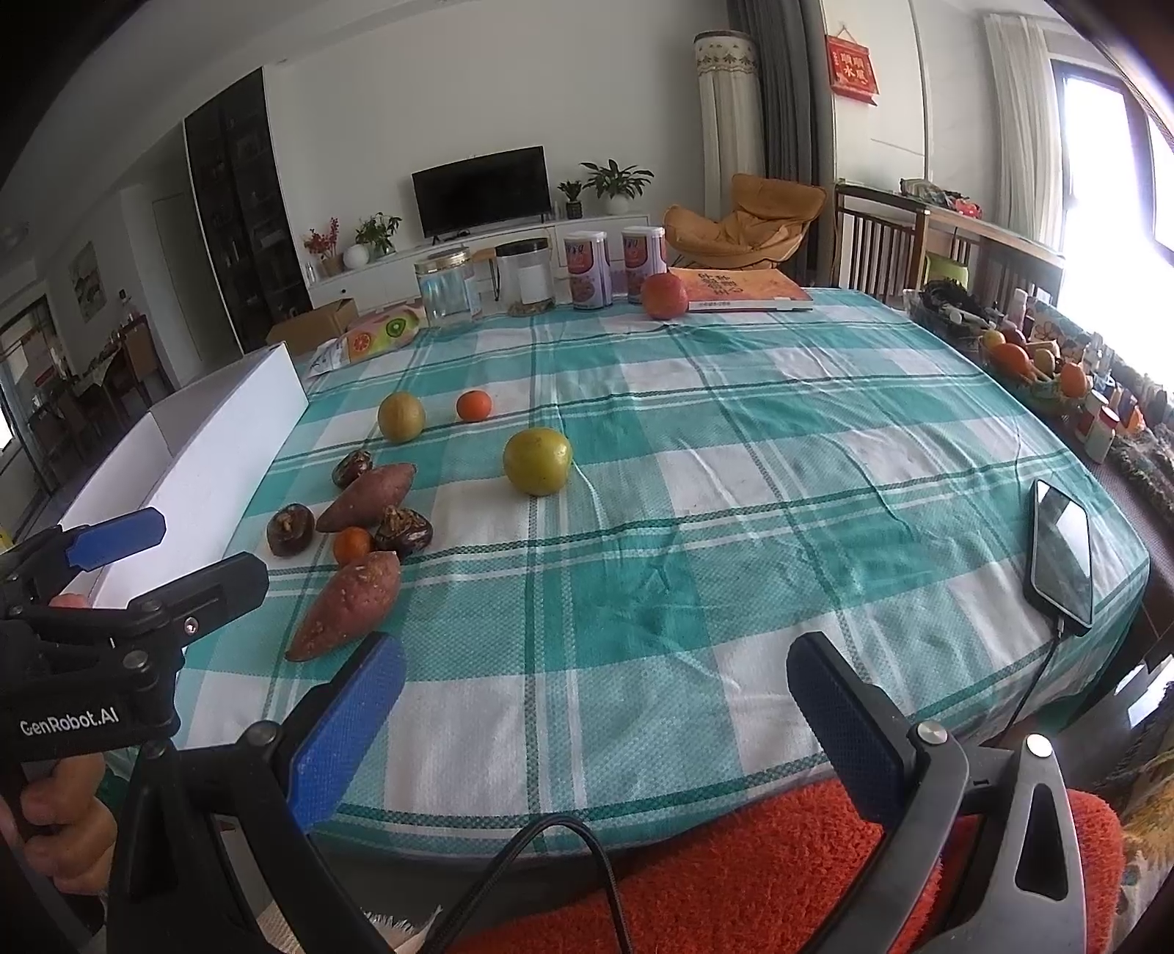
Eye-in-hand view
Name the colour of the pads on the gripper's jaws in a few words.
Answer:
Dark blue
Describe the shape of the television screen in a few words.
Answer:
A wide rectangle
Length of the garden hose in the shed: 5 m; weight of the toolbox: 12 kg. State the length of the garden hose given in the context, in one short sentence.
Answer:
The garden hose is 5 m long.
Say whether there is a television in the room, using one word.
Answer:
Yes
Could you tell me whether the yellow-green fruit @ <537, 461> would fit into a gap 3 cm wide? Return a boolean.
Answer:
false
